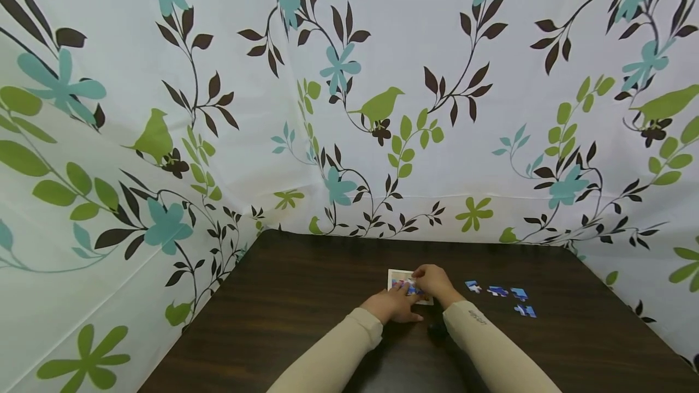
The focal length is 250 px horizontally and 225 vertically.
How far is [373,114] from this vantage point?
1.727 feet

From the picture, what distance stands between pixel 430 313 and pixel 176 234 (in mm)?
574

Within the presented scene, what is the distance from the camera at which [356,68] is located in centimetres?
48.2

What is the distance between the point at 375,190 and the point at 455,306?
32.5 centimetres

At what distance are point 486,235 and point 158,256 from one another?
2.619 feet

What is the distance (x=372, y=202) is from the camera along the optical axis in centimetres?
66.1

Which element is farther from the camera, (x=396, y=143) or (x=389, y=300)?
(x=396, y=143)

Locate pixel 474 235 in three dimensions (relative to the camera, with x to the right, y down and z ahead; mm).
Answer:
(360, 130, 741)

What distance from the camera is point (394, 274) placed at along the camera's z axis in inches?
27.13

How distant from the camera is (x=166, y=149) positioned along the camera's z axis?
0.394 meters

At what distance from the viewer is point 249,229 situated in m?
0.782

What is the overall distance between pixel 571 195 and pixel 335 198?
23.60 inches

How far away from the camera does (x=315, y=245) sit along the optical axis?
842 mm

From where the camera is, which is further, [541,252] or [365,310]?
[541,252]

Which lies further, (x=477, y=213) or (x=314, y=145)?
(x=477, y=213)

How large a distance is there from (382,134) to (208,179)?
0.373 metres

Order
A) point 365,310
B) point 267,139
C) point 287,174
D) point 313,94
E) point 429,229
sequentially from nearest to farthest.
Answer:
1. point 365,310
2. point 313,94
3. point 267,139
4. point 287,174
5. point 429,229

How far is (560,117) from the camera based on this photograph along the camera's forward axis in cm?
51.5

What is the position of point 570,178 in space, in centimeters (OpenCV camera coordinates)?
(52.7, -4.9, 60.5)

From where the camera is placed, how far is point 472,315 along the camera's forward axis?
0.438m

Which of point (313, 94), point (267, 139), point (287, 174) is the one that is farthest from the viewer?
point (287, 174)

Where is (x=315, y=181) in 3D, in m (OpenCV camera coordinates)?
(-0.108, -0.047, 0.728)

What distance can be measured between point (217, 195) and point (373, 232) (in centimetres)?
43.4
